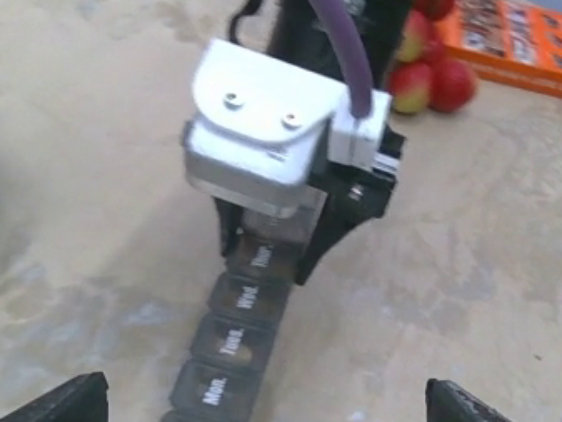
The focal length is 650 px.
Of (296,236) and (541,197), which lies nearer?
(296,236)

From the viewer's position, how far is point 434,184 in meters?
0.482

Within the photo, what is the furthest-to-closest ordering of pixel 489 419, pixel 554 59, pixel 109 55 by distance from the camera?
pixel 554 59 → pixel 109 55 → pixel 489 419

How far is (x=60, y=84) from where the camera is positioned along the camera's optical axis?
0.484m

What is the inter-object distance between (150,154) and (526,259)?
0.883ft

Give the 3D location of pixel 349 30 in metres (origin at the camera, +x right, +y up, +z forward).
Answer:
(0.019, 0.050, 0.187)

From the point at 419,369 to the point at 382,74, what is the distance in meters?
0.178

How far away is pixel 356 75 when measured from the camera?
0.196 metres

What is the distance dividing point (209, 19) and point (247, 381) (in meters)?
0.353

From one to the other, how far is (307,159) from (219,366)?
150 millimetres

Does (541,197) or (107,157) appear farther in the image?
(541,197)

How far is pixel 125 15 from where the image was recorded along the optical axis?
21.69 inches

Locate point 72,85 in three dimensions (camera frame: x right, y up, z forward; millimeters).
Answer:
(-149, 89, 485)

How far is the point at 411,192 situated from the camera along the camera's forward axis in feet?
1.546

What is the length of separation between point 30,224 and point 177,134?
12.3cm

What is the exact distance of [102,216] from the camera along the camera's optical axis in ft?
1.344

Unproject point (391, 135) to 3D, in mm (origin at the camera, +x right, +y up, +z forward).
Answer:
(45, 30, 272)

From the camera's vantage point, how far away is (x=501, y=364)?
386 mm

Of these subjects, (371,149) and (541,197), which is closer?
(371,149)

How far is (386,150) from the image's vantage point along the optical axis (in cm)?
26.9

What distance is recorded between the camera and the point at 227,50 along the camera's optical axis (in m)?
0.221

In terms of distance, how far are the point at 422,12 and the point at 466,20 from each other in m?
0.085

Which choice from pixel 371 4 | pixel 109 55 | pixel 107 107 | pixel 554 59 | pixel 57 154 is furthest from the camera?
pixel 554 59
